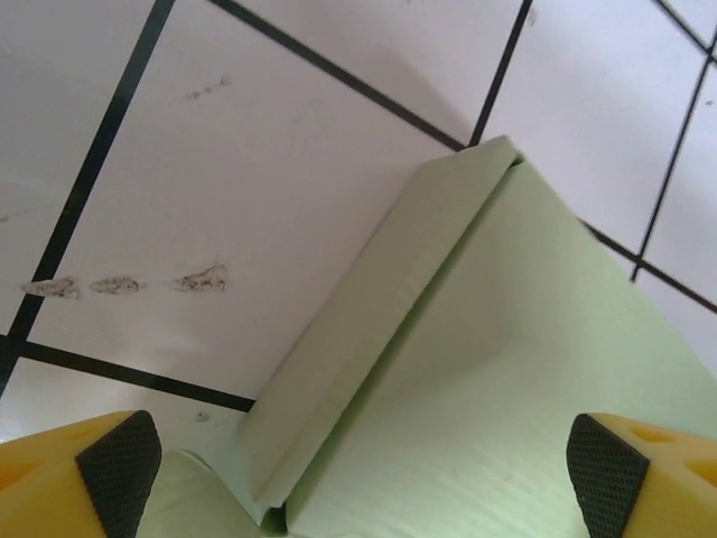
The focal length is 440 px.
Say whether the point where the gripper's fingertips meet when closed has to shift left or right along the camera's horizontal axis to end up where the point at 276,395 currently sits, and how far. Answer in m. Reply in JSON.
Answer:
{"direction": "left", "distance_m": 0.023}

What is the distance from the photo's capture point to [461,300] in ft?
0.344

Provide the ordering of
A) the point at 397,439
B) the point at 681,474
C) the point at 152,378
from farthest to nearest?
the point at 152,378 > the point at 397,439 > the point at 681,474

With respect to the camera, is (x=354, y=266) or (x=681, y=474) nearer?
(x=681, y=474)

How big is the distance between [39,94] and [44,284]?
0.044 m

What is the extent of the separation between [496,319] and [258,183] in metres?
0.074

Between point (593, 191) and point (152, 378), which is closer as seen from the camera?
point (152, 378)

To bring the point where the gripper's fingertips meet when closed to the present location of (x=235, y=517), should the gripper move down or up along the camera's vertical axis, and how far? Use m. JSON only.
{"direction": "down", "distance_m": 0.031}

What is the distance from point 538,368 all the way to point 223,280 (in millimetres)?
89

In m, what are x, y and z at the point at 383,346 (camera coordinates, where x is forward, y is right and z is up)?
(0.099, 0.006, -0.017)

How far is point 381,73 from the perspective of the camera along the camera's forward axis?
136mm

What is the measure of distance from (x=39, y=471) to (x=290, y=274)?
0.076 metres

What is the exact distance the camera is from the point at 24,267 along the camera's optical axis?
0.104m

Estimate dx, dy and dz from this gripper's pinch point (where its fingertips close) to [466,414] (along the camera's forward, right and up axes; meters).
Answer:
(0.014, 0.025, -0.001)

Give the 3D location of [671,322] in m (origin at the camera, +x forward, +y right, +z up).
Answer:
(0.205, 0.147, -0.024)

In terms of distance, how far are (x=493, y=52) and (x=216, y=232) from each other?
0.111m

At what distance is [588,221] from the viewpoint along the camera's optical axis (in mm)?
177

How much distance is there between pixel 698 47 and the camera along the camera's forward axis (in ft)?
0.636

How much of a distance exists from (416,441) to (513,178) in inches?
2.60

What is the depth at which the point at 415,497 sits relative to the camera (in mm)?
101

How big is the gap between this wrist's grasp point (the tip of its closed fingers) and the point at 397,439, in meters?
0.009

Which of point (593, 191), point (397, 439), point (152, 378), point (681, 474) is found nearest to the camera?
point (681, 474)

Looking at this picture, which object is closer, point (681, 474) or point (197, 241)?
point (681, 474)

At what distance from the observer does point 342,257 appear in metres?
0.136

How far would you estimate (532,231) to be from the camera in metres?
0.112

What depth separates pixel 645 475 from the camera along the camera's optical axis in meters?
0.070

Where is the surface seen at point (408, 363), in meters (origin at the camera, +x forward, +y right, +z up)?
(0.101, 0.012, -0.021)
